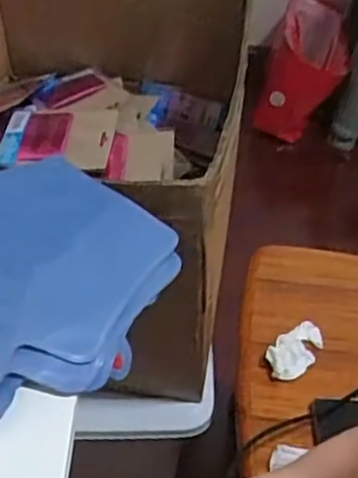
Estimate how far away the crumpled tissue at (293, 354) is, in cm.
89.0
